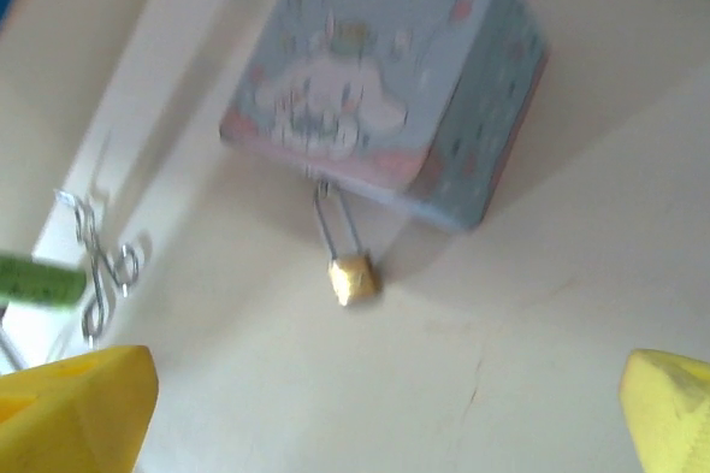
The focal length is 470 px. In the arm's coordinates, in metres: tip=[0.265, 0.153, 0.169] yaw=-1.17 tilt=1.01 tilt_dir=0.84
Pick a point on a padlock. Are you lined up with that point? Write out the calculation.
Padlock: at (351, 278)
Where the gripper would land if lowered vertically: (579, 392)
Gap right in the picture ≈ -0.117 m
Gap up in the picture ≈ 0.064 m
Picture right, in the arm's axes = (cos(yaw), sin(yaw)) = (cos(-1.17), sin(-1.17)) = (0.390, -0.921)
Picture up, in the arm's axes = (-sin(yaw), cos(yaw)) = (0.921, 0.390)
Move = gap right × picture right + gap up × picture up = -0.117 × (0.390, -0.921) + 0.064 × (0.921, 0.390) = (0.013, 0.133) m
Goal = tip + move = (0.265, 0.153) + (0.013, 0.133) = (0.278, 0.286) m
Distance to move = √(0.013² + 0.133²) = 0.134 m
Lined up (within 0.02 m)? 0.134 ≥ 0.02, so no
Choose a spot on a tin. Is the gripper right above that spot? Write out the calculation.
Tin: at (385, 81)
Where the gripper would land if lowered vertically: (579, 392)
Gap right in the picture ≈ -0.054 m
Gap up in the picture ≈ 0.144 m
Picture right, in the arm's axes = (cos(yaw), sin(yaw)) = (cos(-1.17), sin(-1.17)) = (0.390, -0.921)
Picture up, in the arm's axes = (-sin(yaw), cos(yaw)) = (0.921, 0.390)
Move = gap right × picture right + gap up × picture up = -0.054 × (0.390, -0.921) + 0.144 × (0.921, 0.390) = (0.112, 0.106) m
Goal = tip + move = (0.265, 0.153) + (0.112, 0.106) = (0.377, 0.259) m
Distance to move = √(0.112² + 0.106²) = 0.154 m
Lined up (within 0.02 m)? 0.154 ≥ 0.02, so no
